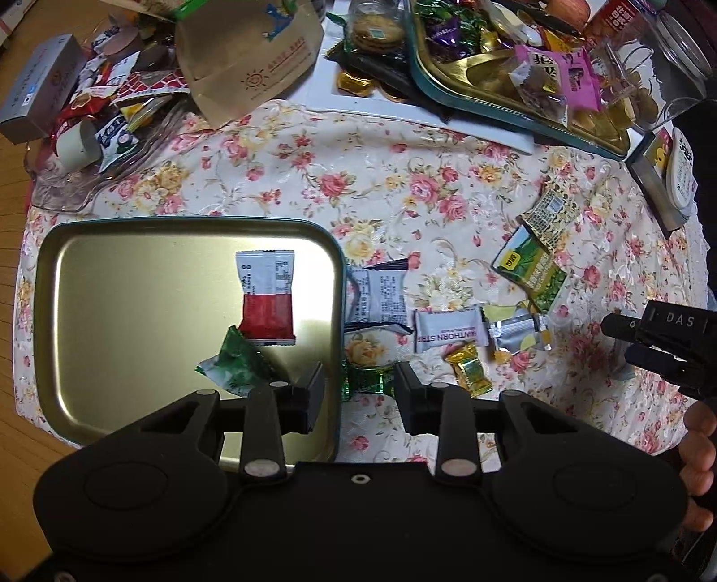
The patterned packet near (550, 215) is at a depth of 27.3cm.
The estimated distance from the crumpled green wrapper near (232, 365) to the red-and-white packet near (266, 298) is 5.7cm.
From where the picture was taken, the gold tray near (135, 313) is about 24.2cm away.
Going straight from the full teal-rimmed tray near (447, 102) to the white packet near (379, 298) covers 17.6cm.
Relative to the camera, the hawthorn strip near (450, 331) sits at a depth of 25.9cm.
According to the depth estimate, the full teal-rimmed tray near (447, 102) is 24.4cm from the camera.
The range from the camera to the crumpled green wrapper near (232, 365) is 22.6cm.
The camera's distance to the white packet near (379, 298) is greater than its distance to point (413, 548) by 20.6cm.
